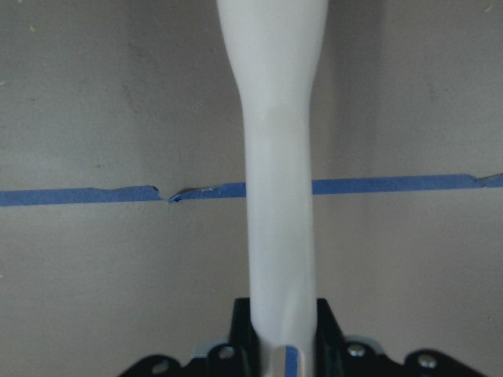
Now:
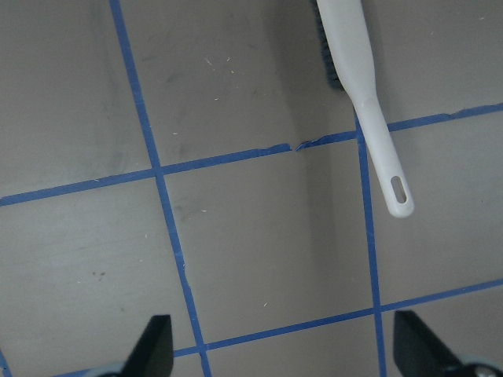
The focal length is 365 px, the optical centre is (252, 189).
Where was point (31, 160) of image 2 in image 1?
out of view
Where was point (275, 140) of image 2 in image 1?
[127, 177]
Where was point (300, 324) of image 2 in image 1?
out of view
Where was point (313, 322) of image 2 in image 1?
out of view
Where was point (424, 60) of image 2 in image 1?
[456, 65]
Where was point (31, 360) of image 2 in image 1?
out of view
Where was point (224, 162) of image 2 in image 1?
[26, 204]
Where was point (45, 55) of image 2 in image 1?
out of view
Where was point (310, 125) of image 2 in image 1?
[198, 160]
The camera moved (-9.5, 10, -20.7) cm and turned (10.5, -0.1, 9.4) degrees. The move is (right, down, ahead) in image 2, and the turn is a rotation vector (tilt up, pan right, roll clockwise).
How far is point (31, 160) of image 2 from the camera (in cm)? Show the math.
In image 1: out of view, so can't triangulate
Depth ≈ 39.5 cm
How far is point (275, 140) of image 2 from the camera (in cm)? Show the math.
In image 1: (127, 177)
Lens distortion: small
With the camera's turn undone = (127, 177) rotated by (-10.5, 0.1, -9.4) degrees = (131, 265)
Shift in x = 131 − 275 = -144 px
Pixels from centre = 131 − 252 = -121 px
Depth = (focal length × move right − pixels from centre × move ahead) ÷ shift = (365 × (-9.5) − (-121) × (-20.7)) ÷ (-144) = (-3467.5 − 2504.7) ÷ (-144) = -5972.2 ÷ (-144) = 41.5 cm
